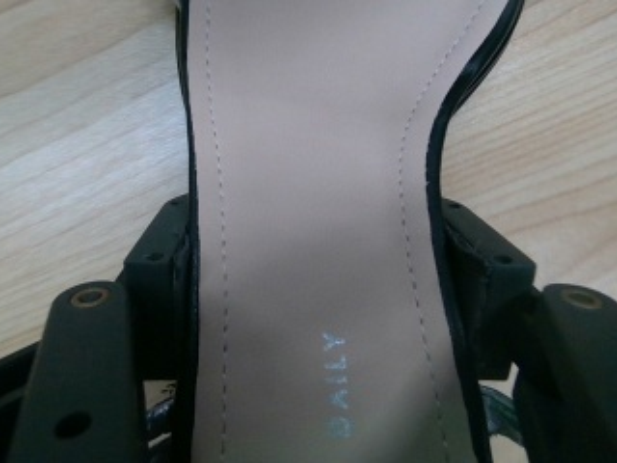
camera-to-point [6, 122] distance	10.4 centimeters.
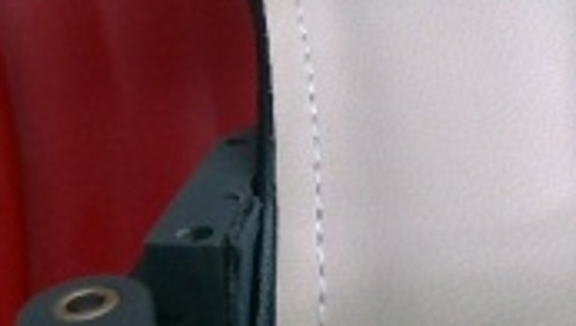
camera-to-point [131, 81] distance	14.5 centimeters.
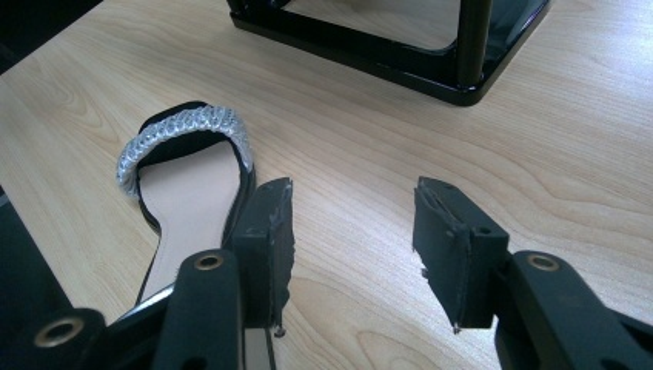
camera-to-point [482, 335] distance	15.7 centimeters.
